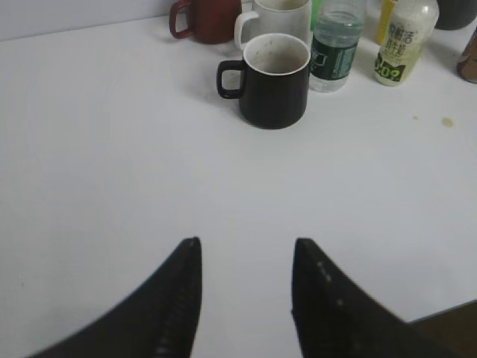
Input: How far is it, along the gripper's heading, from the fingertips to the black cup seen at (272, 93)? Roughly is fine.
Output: 33 cm
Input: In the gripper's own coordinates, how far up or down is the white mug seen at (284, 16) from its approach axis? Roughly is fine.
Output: Up: 8 cm
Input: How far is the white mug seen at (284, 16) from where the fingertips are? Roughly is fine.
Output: 45 cm
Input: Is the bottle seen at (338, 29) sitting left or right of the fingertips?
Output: Right
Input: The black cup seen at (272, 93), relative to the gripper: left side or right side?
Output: Right
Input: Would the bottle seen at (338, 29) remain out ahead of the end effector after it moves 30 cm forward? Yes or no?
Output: Yes
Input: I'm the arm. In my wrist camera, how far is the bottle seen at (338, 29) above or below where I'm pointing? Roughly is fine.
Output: Up: 7 cm
